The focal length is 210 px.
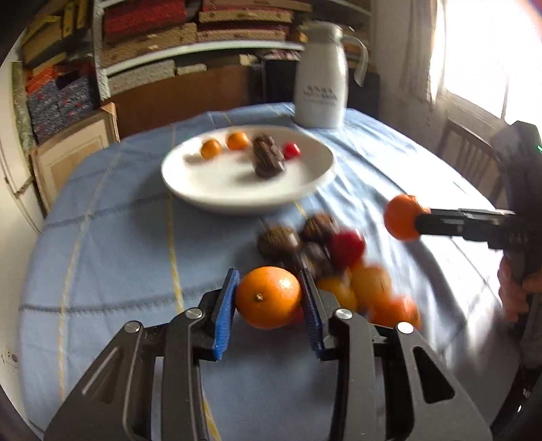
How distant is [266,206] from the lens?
0.212m

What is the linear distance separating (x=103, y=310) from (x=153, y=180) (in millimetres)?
227

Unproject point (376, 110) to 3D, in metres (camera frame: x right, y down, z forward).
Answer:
(0.846, -0.881, 1.299)

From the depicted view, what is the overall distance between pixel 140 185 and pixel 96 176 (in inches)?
6.55

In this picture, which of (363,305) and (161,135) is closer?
(363,305)

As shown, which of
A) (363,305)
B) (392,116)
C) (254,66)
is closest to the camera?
(363,305)

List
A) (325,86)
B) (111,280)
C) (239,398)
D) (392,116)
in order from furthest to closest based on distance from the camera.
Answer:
(392,116)
(325,86)
(111,280)
(239,398)

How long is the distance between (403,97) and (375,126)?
1098 millimetres

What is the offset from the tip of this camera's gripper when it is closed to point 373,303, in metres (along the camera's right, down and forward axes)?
(0.084, 0.029, 0.012)

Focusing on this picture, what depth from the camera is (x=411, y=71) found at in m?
0.888

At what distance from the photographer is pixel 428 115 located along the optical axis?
1.007 metres

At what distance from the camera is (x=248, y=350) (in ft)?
0.448

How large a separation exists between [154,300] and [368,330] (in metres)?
0.175

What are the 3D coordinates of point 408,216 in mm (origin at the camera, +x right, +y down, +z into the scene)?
(112, -5, 141)

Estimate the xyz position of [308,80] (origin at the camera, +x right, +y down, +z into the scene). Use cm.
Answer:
(9.7, -34.7, 41.6)

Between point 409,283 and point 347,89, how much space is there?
1433 millimetres

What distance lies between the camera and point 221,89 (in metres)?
0.983

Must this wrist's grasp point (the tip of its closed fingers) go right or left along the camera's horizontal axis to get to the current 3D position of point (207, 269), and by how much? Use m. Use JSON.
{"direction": "left", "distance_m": 0.058}

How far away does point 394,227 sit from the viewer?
15.0 cm

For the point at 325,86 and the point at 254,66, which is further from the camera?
the point at 254,66

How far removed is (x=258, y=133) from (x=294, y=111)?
20.4 centimetres

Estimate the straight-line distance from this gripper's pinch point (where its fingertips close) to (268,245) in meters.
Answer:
0.062

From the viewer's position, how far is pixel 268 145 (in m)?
0.327

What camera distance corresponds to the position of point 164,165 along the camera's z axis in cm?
26.5

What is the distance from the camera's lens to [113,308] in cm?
14.9

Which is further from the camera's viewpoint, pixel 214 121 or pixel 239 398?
pixel 214 121

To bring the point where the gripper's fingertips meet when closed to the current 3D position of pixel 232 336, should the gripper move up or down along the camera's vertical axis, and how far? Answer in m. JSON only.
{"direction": "down", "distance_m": 0.053}
